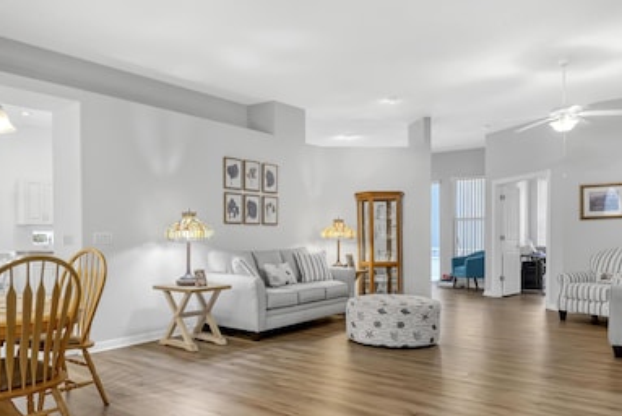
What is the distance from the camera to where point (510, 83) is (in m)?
6.82

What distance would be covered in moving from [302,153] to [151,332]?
3.67 meters

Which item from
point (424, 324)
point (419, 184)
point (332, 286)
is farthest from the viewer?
point (419, 184)

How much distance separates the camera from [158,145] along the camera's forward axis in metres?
5.52

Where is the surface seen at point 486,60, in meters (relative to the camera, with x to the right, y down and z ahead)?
(1.81, -1.54, 5.90)

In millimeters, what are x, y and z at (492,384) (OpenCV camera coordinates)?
(1322, 1315, 3954)

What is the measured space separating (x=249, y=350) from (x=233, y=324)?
2.20 feet

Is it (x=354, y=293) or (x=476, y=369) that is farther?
(x=354, y=293)

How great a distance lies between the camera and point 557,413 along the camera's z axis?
11.0 feet

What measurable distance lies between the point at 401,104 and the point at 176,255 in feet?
13.1

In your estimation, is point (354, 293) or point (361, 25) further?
point (354, 293)

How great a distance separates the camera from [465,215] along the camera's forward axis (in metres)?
12.1

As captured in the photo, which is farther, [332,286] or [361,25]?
[332,286]

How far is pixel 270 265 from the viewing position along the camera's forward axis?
20.1 ft

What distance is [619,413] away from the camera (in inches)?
133

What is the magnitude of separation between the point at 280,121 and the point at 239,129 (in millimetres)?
878

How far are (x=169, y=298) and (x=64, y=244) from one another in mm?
1172

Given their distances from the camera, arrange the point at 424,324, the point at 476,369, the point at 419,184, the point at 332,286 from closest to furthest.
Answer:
the point at 476,369 < the point at 424,324 < the point at 332,286 < the point at 419,184

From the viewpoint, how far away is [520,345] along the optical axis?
5.44 metres

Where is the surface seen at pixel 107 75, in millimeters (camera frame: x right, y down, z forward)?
(-2196, -1426, 5358)

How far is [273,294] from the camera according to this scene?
5.56 m

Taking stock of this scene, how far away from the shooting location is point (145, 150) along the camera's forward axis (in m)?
5.37

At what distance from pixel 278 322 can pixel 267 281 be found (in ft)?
1.99
